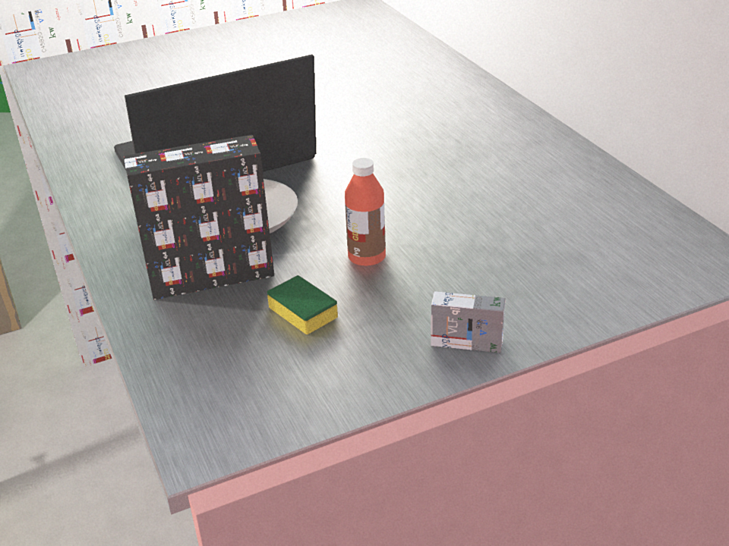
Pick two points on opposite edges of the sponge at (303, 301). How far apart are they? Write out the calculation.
Actual size ≈ 6.2 cm
Endpoints: (289, 322), (315, 286)
Size in the image = √((315 − 289)² + (322 − 286)²) = 44 px
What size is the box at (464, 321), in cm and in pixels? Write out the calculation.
Actual size ≈ 9.0 cm
Endpoints: (431, 318), (502, 325)
Size in the image = √((502 − 431)² + (325 − 318)²) = 71 px
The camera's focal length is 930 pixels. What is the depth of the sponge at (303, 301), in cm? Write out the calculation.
Depth = focal length × actual size ÷ size in the image = 930 × 6.2 ÷ 44 = 131.0 cm
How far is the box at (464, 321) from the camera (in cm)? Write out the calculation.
Depth = focal length × actual size ÷ size in the image = 930 × 9.0 ÷ 71 = 117.9 cm
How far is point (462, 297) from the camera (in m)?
1.182
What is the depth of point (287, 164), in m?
1.621
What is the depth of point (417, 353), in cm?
120.3
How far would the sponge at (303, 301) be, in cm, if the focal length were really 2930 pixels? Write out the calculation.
Depth = focal length × actual size ÷ size in the image = 2930 × 6.2 ÷ 44 = 412.9 cm
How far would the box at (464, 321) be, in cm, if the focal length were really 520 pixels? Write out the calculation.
Depth = focal length × actual size ÷ size in the image = 520 × 9.0 ÷ 71 = 65.9 cm
